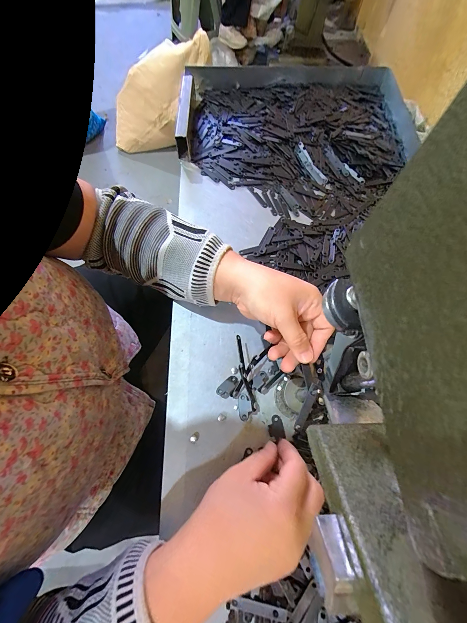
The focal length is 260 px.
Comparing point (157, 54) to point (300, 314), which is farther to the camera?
point (157, 54)

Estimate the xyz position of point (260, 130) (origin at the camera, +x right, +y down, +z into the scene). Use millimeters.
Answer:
(48, -326, 467)

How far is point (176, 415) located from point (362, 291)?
265 millimetres

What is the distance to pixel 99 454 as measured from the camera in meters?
0.287

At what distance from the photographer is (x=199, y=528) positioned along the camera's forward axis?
19.1 cm

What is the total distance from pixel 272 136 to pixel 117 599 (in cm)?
60.0

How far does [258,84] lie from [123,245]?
0.454m

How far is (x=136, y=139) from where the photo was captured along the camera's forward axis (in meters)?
1.484

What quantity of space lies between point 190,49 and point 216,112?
3.685ft

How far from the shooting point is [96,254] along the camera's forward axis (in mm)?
322

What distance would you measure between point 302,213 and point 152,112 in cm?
144.0

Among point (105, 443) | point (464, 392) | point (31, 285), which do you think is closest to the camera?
point (464, 392)

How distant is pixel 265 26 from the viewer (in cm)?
176.3

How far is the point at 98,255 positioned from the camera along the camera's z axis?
0.324 metres

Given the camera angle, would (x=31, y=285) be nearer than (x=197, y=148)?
Yes

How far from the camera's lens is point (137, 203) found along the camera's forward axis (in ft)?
1.035

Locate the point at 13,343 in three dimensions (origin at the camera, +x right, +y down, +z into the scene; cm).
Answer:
(-17.2, 2.5, 20.3)

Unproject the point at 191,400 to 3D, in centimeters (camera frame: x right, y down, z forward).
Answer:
(-4.9, 10.3, 30.1)

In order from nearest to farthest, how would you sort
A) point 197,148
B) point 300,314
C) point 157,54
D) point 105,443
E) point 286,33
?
point 300,314
point 105,443
point 197,148
point 157,54
point 286,33

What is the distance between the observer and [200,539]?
0.612ft

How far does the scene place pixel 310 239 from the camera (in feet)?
1.247

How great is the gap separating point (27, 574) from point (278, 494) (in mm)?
219

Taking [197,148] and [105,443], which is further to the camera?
[197,148]
